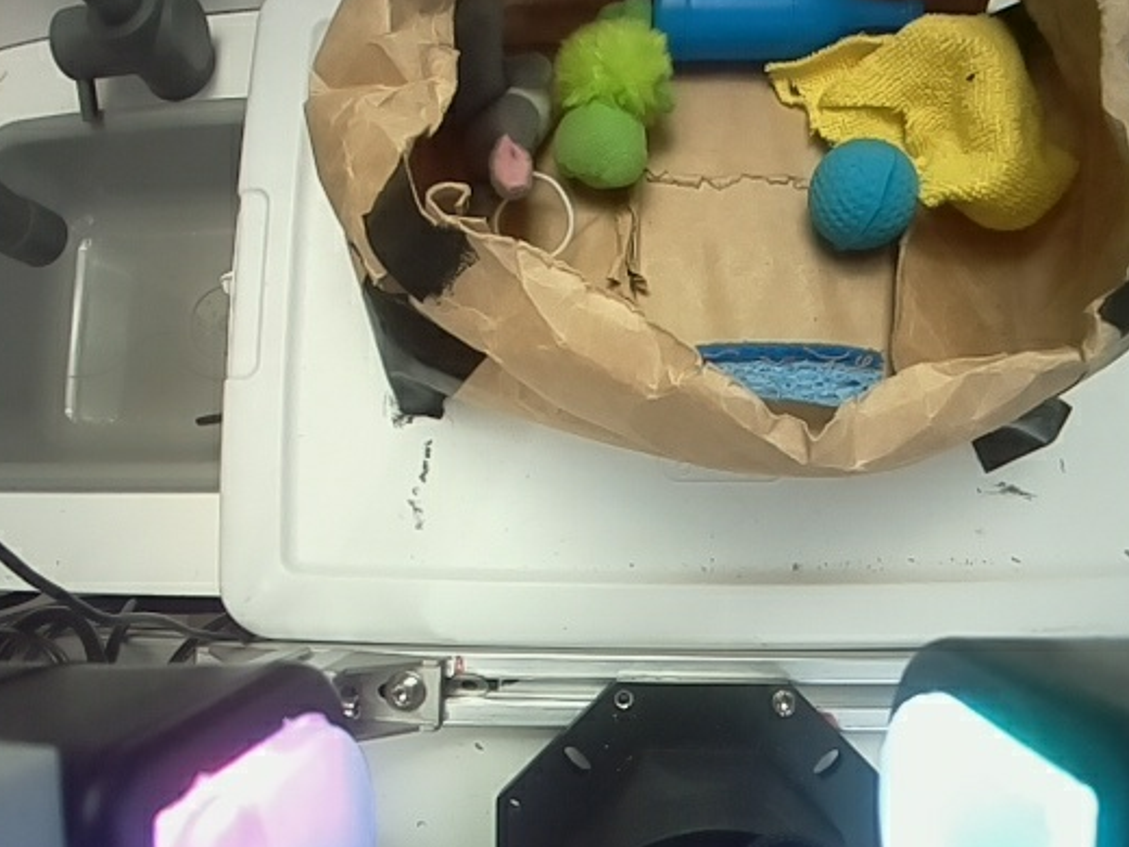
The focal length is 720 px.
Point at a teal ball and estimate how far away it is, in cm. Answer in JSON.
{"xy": [863, 192], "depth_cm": 25.2}
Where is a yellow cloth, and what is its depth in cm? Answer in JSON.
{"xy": [941, 90], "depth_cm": 26.3}
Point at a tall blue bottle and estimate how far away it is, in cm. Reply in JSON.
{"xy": [719, 18], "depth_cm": 27.8}
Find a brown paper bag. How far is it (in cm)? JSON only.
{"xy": [988, 322], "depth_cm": 28.4}
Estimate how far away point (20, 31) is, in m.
0.330
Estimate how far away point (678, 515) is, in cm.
28.6
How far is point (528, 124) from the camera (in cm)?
27.1
